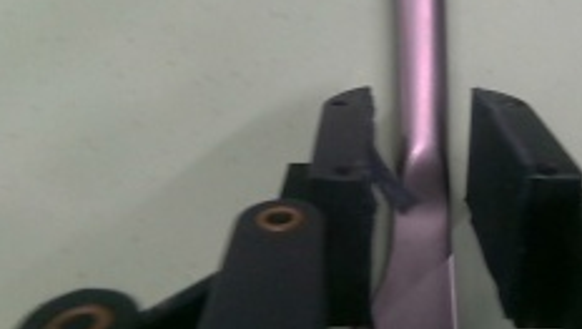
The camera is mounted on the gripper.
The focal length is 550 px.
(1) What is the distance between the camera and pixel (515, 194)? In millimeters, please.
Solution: About 74 mm
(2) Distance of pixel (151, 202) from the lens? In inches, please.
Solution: About 4.5 in
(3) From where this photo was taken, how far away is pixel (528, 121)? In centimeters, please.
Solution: About 8.2 cm
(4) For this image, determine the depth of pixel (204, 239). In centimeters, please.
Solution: About 11.2 cm
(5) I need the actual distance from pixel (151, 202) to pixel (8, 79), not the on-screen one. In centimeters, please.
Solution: About 4.1 cm
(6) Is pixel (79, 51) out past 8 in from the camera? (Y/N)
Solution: N
